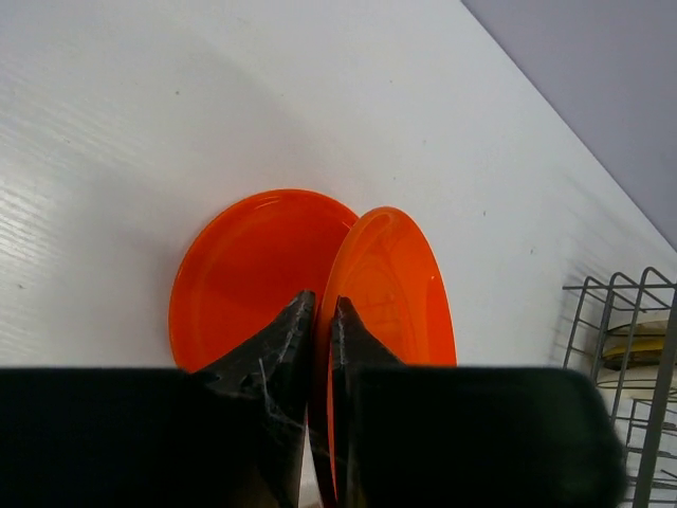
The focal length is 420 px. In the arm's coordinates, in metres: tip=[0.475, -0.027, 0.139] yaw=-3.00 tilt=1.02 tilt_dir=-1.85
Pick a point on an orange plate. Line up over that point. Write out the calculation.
Orange plate: at (269, 249)
Going straight down, the gripper lands at: (223, 286)
Error right in the image ≈ 0.027 m
Error up in the image ≈ 0.022 m
Image right, in the arm's axes = (cos(yaw), sin(yaw)) = (cos(-3.00), sin(-3.00)) = (-0.990, -0.141)
Image up, in the arm's axes = (-sin(yaw), cos(yaw)) = (0.141, -0.990)
Move = error right × image right + error up × image up = 0.027 × (-0.990, -0.141) + 0.022 × (0.141, -0.990) = (-0.024, -0.026) m
Target = tip + move = (0.475, -0.027) + (-0.024, -0.026) = (0.451, -0.053) m
Length of the move = √((-0.024)² + (-0.026)²) = 0.035 m
Lined up to begin with (within 0.02 m)? 0.035 ≥ 0.02, so no
